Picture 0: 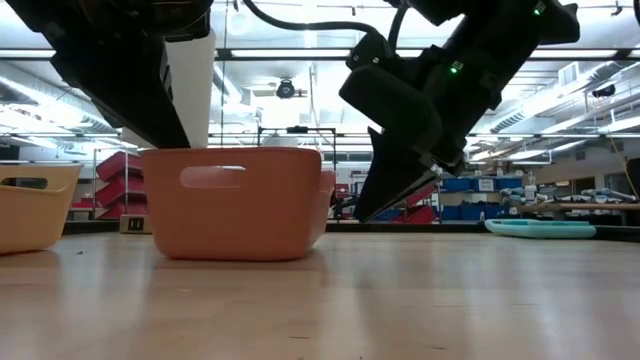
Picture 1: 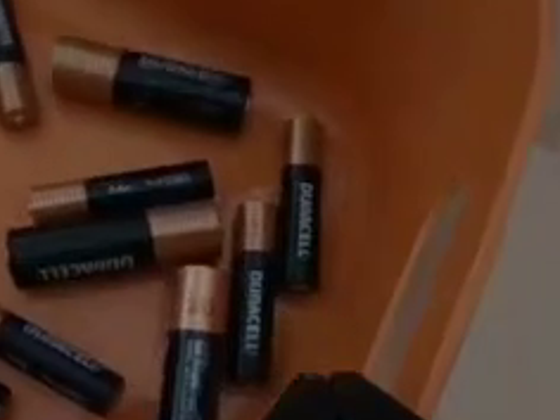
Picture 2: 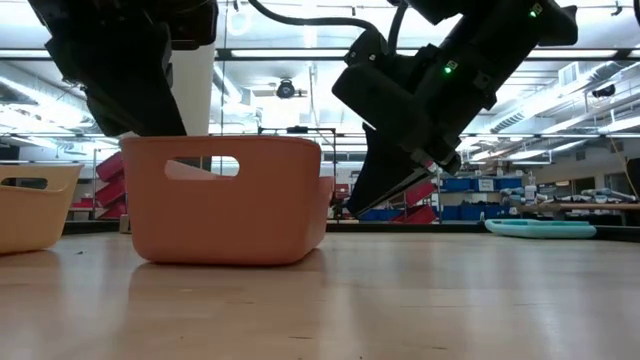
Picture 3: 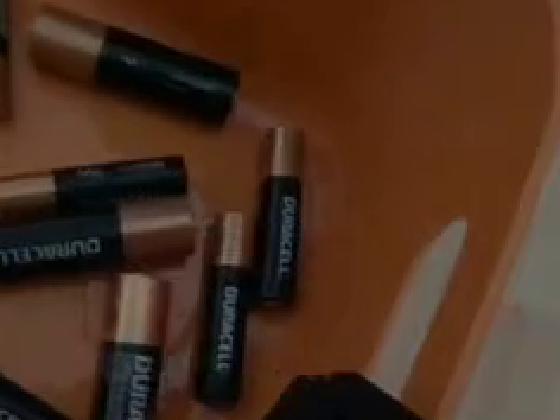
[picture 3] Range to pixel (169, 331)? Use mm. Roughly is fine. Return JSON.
{"answer_mm": 177}
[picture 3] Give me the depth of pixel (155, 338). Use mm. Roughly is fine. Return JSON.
{"answer_mm": 168}
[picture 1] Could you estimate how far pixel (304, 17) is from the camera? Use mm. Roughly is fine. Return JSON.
{"answer_mm": 188}
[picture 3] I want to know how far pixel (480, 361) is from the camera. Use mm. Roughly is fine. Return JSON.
{"answer_mm": 196}
